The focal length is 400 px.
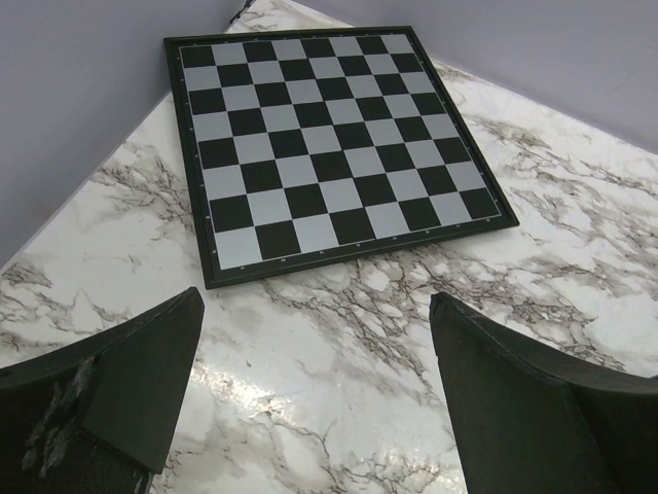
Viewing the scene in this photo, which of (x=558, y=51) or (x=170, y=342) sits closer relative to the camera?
(x=170, y=342)

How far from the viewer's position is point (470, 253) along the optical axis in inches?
16.33

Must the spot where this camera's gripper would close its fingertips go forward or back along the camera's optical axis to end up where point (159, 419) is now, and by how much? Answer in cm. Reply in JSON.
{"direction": "back", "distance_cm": 3.6}

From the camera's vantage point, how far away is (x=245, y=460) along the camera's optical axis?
0.984 ft

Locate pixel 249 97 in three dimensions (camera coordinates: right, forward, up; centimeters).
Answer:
(-9.0, 43.6, 16.8)

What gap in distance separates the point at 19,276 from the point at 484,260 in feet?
1.403

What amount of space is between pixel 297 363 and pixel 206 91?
11.90 inches

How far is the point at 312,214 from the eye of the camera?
38.1cm

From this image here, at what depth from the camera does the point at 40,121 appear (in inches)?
13.69

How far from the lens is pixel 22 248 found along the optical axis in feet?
1.150

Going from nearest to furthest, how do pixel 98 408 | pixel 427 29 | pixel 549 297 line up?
pixel 98 408
pixel 549 297
pixel 427 29

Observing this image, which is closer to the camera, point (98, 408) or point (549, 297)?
point (98, 408)

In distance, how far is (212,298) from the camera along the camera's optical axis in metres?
0.351

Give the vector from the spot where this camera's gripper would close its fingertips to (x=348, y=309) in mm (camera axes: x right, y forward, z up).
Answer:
(21, 218, -33)

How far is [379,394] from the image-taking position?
33.7 centimetres

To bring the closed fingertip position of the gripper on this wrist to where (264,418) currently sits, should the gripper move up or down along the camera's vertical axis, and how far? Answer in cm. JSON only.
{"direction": "down", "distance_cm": 11.2}

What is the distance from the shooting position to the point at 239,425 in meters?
0.310

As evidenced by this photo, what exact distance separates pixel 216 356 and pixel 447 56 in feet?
1.608

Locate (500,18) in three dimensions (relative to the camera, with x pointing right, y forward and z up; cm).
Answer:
(20.7, 48.9, 28.7)

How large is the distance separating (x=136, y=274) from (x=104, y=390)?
29.1 cm

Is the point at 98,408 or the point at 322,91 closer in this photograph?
the point at 98,408

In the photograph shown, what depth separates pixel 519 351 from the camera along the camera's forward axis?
90 mm

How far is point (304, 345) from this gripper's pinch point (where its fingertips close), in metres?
0.207

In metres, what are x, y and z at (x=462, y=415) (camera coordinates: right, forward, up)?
(0.037, 0.115, -0.047)

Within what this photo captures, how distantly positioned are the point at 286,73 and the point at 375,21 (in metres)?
0.183

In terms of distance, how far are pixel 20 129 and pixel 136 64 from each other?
0.480 ft

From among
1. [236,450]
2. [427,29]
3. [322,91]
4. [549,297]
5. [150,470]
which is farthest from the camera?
[427,29]
